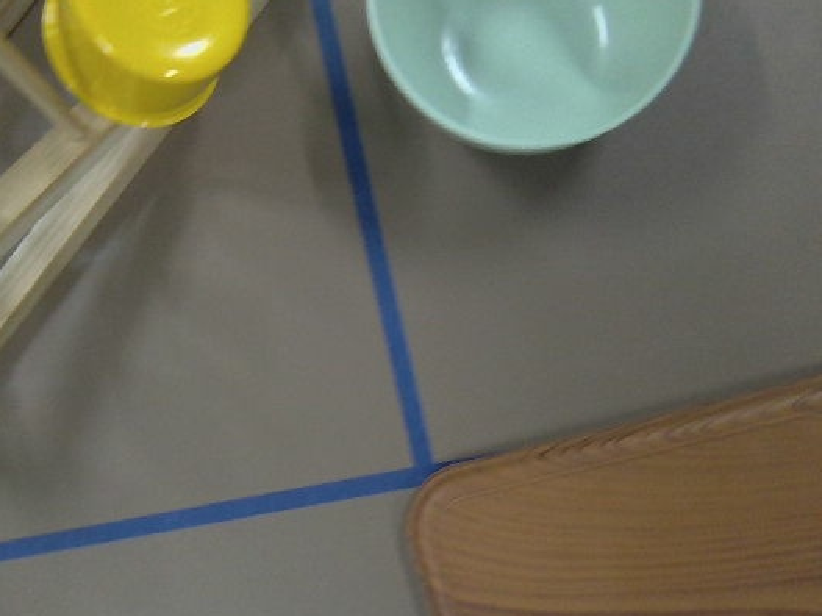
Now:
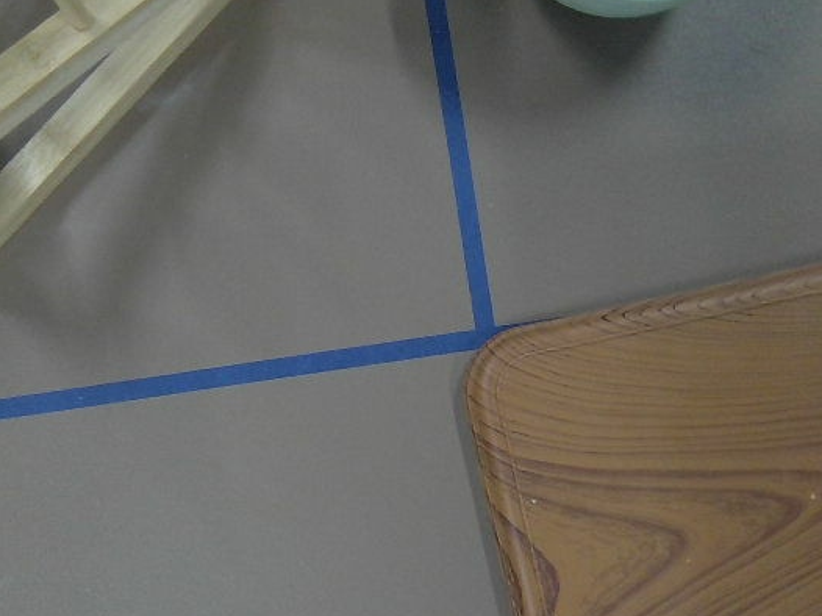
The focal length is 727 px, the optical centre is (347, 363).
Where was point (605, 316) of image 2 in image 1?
[544, 454]
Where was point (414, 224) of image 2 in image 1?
[347, 361]
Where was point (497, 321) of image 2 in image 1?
[436, 458]
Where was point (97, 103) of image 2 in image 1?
[29, 269]
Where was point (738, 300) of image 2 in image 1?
[689, 429]
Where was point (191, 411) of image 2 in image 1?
[139, 559]
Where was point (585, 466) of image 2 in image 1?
[530, 610]
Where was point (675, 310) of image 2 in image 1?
[620, 443]
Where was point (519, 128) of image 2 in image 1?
[449, 256]
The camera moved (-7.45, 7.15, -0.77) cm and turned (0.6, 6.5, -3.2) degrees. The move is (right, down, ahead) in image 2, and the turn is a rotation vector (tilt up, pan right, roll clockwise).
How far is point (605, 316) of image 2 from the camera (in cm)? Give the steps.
Match in image 1: (544, 454)
Lens distortion: small
Without the rotation = (544, 454) rotated by (-0.6, -6.5, 3.2) degrees = (453, 468)
Disparity in x = 453 - 605 = -152 px
Pixels from centre = 453 - 347 = 106 px
Depth = (focal length × move right - pixels from centre × move ahead) / disparity = (727 × (-7.45) - 106 × (-0.77)) / (-152) = (-5416.15 - (-81.62)) / (-152) = -5334.53 / (-152) = 35.1 cm
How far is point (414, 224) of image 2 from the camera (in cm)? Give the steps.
Match in image 1: (347, 361)
Lens distortion: small
Without the rotation = (347, 361) rotated by (-0.6, -6.5, 3.2) degrees = (264, 366)
Disparity in x = 264 - 414 = -150 px
Pixels from centre = 264 - 347 = -83 px
Depth = (focal length × move right - pixels from centre × move ahead) / disparity = (727 × (-7.45) - (-83) × (-0.77)) / (-150) = (-5416.15 - 63.91) / (-150) = -5480.06 / (-150) = 36.5 cm
